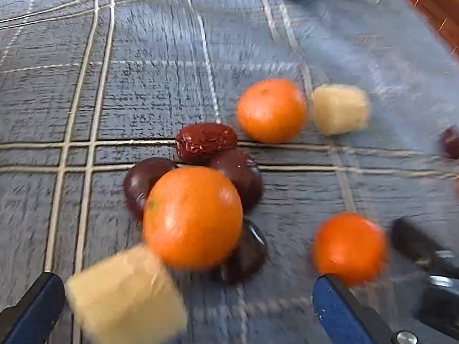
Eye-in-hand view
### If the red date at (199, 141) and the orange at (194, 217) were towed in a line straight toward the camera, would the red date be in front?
No.

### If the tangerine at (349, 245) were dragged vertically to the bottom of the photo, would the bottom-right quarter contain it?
Yes.

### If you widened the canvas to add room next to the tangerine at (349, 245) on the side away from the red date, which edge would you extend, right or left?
Right.

